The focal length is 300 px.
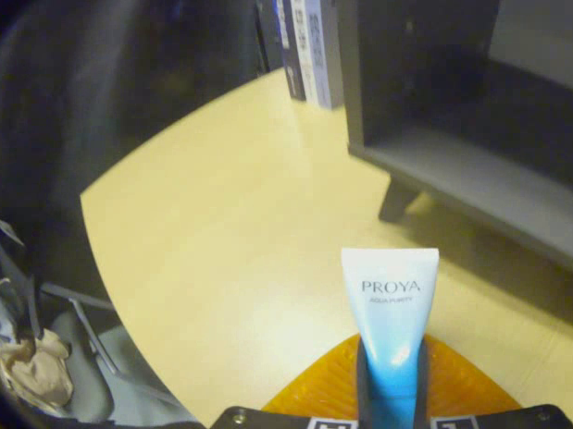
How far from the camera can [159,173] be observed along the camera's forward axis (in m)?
0.548

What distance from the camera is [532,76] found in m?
0.281

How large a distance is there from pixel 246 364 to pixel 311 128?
1.303ft

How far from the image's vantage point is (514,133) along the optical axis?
21.9cm

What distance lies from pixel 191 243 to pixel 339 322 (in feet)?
0.767

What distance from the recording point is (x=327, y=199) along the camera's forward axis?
37.2 cm

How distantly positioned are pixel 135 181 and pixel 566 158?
2.225 ft

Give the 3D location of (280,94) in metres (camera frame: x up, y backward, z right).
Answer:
(0.283, -0.597, -0.029)

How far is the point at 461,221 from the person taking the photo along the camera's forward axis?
29.3cm

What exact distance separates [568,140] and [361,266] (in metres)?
0.271

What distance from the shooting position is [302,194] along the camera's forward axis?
1.282 feet

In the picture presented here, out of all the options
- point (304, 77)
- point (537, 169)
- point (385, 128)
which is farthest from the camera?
point (304, 77)

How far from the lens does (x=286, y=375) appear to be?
25.4 cm

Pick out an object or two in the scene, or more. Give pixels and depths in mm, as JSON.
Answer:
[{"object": "grey cabinet", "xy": [535, 215], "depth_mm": 160}, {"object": "pale wooden table", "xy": [211, 232], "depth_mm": 402}]

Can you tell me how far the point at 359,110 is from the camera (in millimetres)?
231

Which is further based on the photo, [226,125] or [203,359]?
[226,125]

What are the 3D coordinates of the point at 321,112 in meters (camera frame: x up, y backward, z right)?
(0.205, -0.505, 0.051)

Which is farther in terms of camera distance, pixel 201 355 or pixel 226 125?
pixel 226 125
